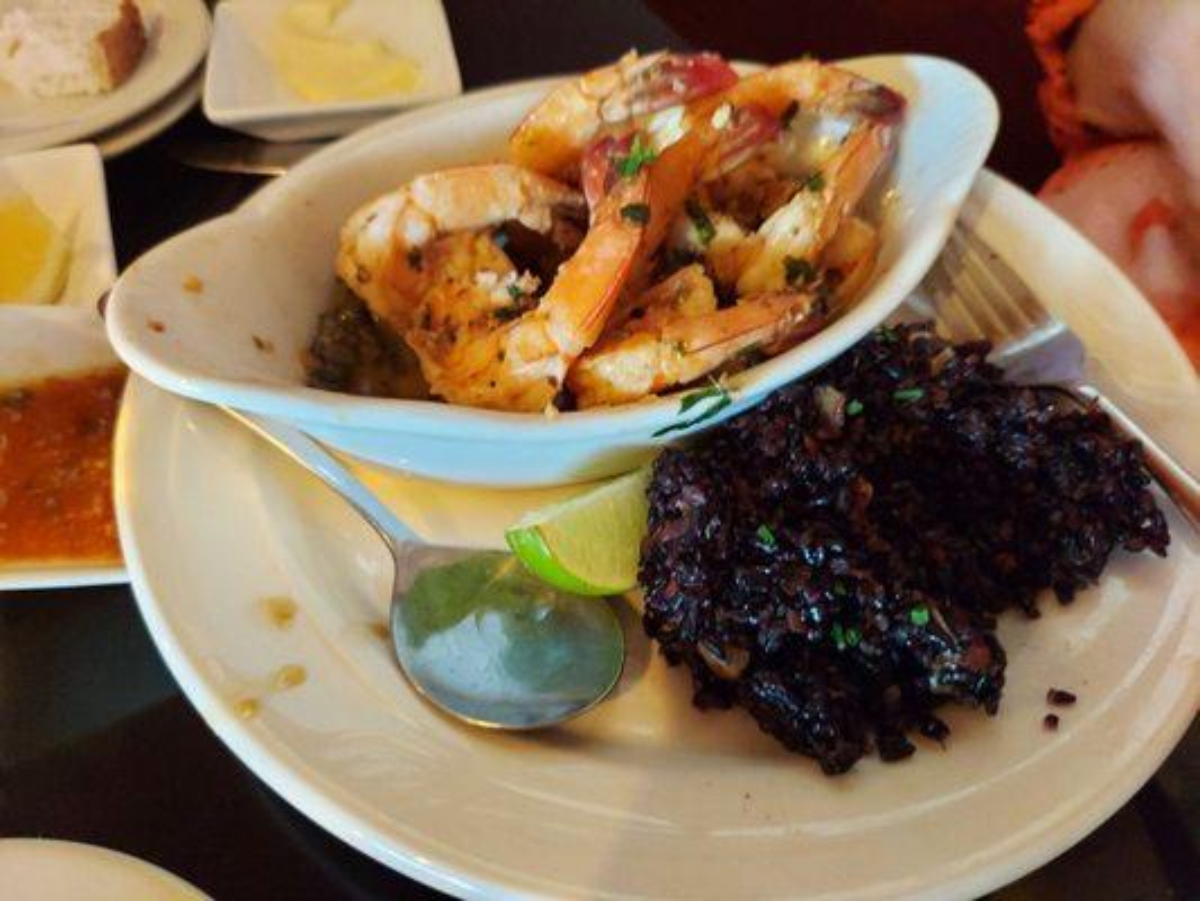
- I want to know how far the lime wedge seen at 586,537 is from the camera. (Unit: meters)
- 0.341 m
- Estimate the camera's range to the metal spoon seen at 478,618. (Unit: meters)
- 0.342 m
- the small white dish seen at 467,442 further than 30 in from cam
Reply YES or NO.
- NO
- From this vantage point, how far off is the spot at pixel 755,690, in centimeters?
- 32.8 cm
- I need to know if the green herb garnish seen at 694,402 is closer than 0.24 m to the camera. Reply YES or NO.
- NO
